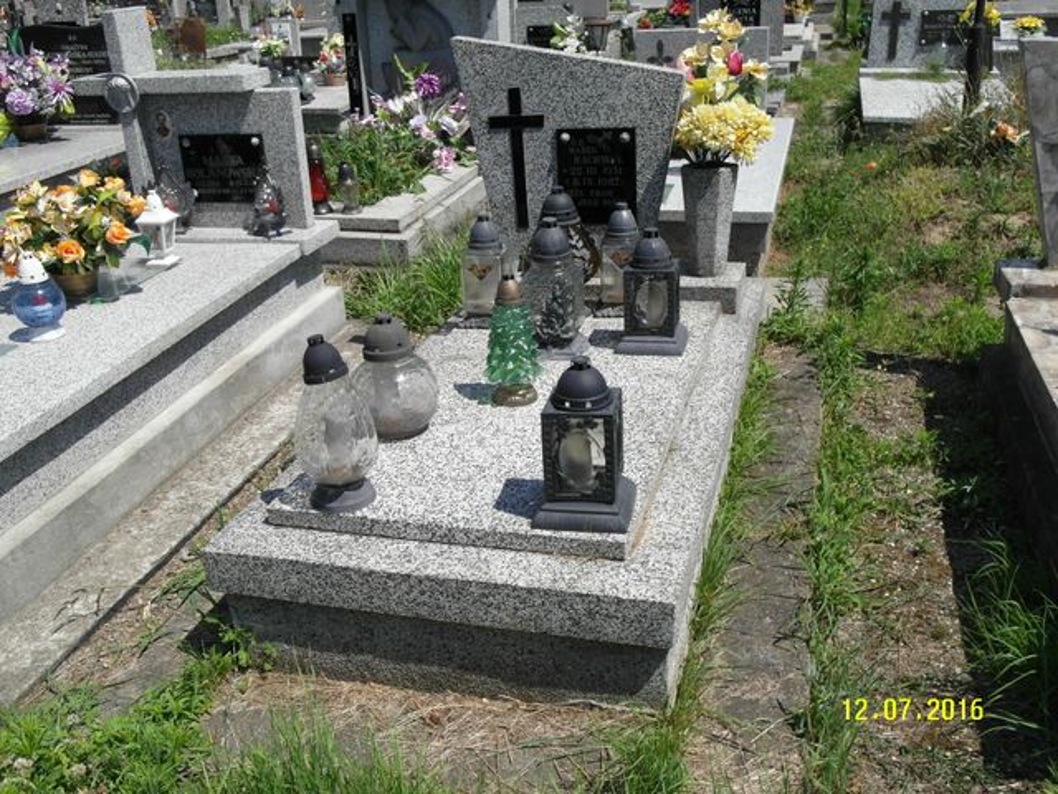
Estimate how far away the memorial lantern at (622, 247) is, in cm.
322.6
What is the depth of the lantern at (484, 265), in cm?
320.8
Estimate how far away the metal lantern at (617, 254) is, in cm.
322.6
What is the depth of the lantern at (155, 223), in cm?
354.7
